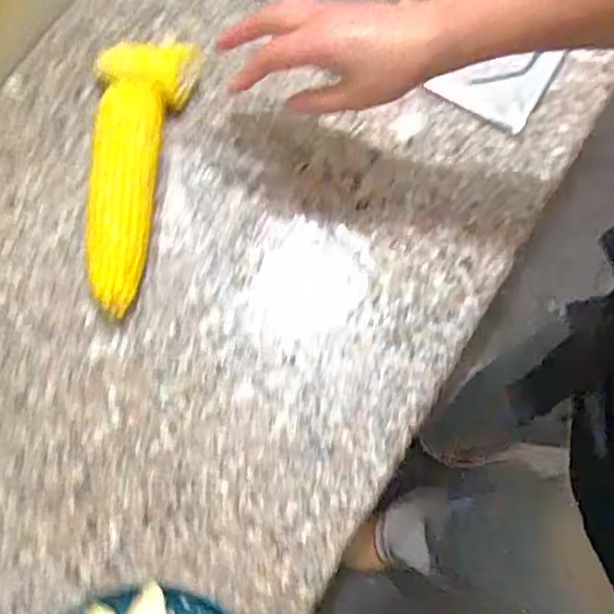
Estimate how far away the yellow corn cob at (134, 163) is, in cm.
57.8
